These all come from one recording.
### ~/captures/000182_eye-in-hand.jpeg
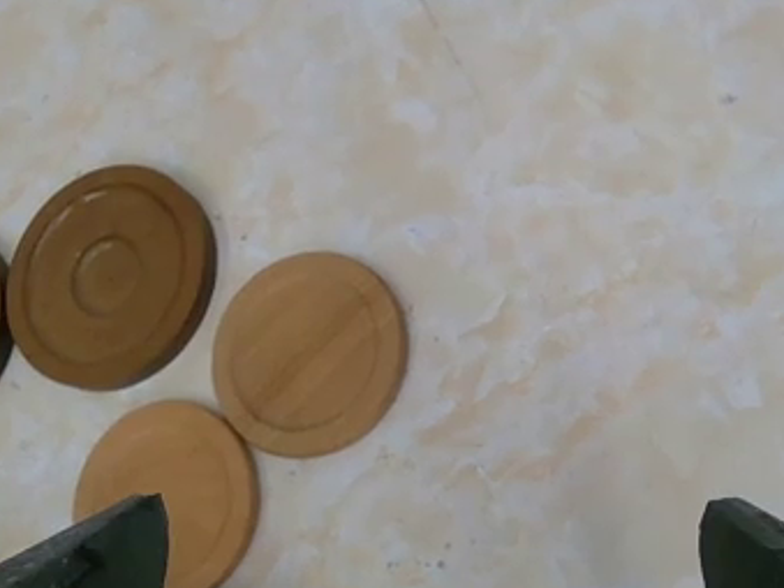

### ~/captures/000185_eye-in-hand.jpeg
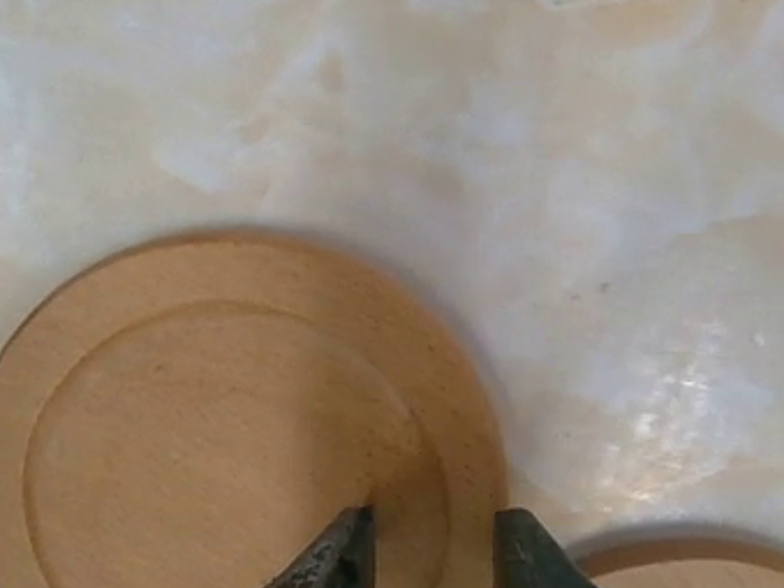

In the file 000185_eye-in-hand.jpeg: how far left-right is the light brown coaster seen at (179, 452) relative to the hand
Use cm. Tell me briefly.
That's 4.2 cm left.
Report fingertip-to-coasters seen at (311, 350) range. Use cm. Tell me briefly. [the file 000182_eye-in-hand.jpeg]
24.7 cm, roughly.
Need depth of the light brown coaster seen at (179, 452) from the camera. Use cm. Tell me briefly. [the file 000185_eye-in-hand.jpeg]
Somewhere near 14.9 cm.
